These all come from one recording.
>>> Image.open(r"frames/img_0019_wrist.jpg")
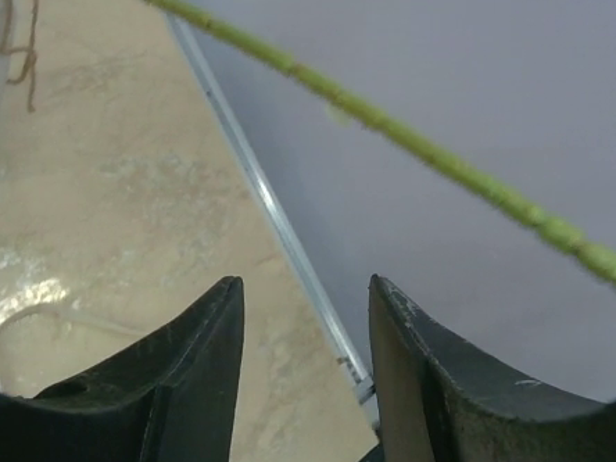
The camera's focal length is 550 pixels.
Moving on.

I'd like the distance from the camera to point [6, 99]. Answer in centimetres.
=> Point [6, 99] has a depth from the camera of 41.4 centimetres.
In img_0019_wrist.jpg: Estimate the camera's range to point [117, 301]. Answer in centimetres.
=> In camera coordinates, point [117, 301] has a depth of 41.7 centimetres.
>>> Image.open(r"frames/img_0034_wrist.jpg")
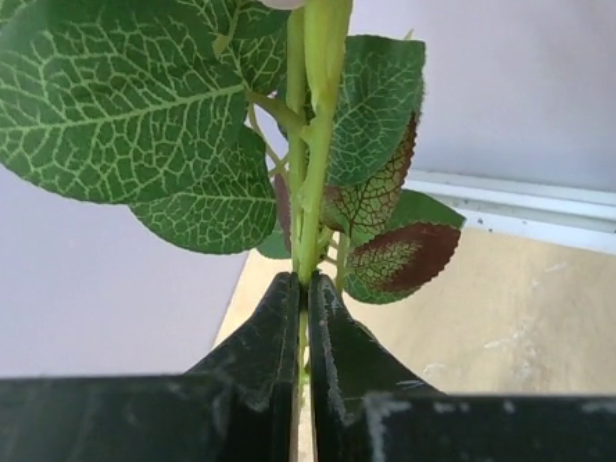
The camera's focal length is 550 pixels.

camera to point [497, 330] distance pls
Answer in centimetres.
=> The scene depth at point [497, 330] is 36.8 centimetres.
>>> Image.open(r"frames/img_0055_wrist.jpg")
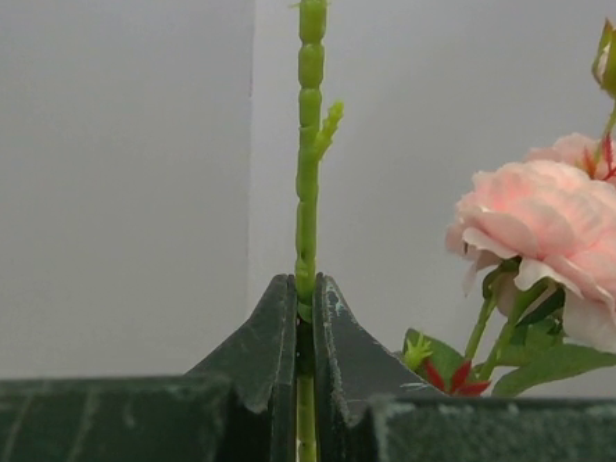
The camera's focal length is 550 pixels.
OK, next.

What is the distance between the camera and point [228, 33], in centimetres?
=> The scene depth at point [228, 33] is 50.1 centimetres.
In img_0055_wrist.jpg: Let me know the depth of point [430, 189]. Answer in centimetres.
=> The camera sees point [430, 189] at a depth of 42.9 centimetres.
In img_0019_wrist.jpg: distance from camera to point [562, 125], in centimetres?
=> The scene depth at point [562, 125] is 35.1 centimetres.
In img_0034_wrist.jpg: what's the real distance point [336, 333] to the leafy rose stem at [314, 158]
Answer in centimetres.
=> The real-world distance between point [336, 333] and the leafy rose stem at [314, 158] is approximately 3.5 centimetres.
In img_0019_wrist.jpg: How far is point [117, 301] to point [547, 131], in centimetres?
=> The estimated distance from point [547, 131] to point [117, 301] is 33.3 centimetres.
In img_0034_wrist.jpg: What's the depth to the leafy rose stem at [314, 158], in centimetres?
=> The z-distance from the camera to the leafy rose stem at [314, 158] is 10.9 centimetres.
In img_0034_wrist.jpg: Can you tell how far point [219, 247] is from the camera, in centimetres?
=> The range from the camera to point [219, 247] is 12.3 centimetres.
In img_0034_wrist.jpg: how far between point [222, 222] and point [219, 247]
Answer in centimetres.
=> The straight-line distance between point [222, 222] and point [219, 247] is 0.6 centimetres.
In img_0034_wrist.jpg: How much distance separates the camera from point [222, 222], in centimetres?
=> By my estimate, point [222, 222] is 12.1 centimetres from the camera.
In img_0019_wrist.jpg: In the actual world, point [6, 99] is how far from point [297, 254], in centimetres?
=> From point [6, 99] to point [297, 254] it is 28.3 centimetres.
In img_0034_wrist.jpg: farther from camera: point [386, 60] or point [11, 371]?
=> Between point [386, 60] and point [11, 371], the more distant from the lens is point [11, 371].
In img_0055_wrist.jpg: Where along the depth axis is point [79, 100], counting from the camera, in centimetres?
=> The estimated depth of point [79, 100] from the camera is 41.6 centimetres.
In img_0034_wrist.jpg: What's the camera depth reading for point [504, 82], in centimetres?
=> The scene depth at point [504, 82] is 31.3 centimetres.
